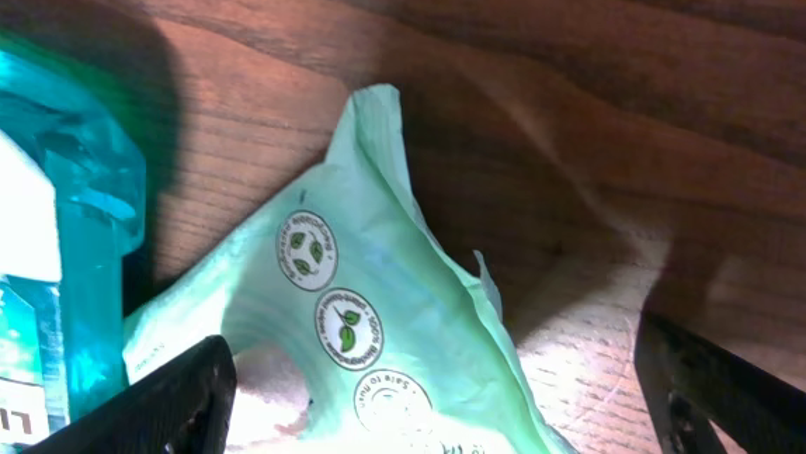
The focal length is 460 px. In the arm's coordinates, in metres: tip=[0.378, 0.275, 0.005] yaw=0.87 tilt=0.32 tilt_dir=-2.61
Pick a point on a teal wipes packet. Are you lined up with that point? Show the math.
Teal wipes packet: pixel (332, 283)
Going straight down, the gripper lands at: (421, 366)
Gap right in the picture ≈ -0.011 m
Gap up in the picture ≈ 0.024 m
Picture right, in the arm's axes = (cos(yaw), sin(yaw)) = (cos(0.87), sin(0.87)) = (0.645, 0.764)
Picture up, in the arm's axes = (-sin(yaw), cos(yaw)) = (-0.764, 0.645)
Move = gap right · picture right + gap up · picture up = -0.011 · (0.645, 0.764) + 0.024 · (-0.764, 0.645) = (-0.025, 0.007) m
New position = tip + move = (0.378, 0.275) + (-0.025, 0.007) = (0.353, 0.282) m
Length of the move = √((-0.025)² + 0.007²) = 0.026 m
Lined up (within 0.02 m)? 0.026 ≥ 0.02, so no
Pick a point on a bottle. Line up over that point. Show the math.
Bottle: pixel (59, 159)
Going straight down, the gripper lands at: (421, 366)
Gap right in the picture ≈ -0.072 m
Gap up in the picture ≈ 0.042 m
Picture right, in the arm's axes = (cos(yaw), sin(yaw)) = (cos(0.87), sin(0.87)) = (0.645, 0.764)
Picture up, in the arm's axes = (-sin(yaw), cos(yaw)) = (-0.764, 0.645)
Move = gap right · picture right + gap up · picture up = -0.072 · (0.645, 0.764) + 0.042 · (-0.764, 0.645) = (-0.079, -0.028) m
New position = tip + move = (0.378, 0.275) + (-0.079, -0.028) = (0.299, 0.247) m
Length of the move = √((-0.079)² + (-0.028)²) = 0.084 m
Already lined up (within 0.02 m)? 0.084 ≥ 0.02, so no
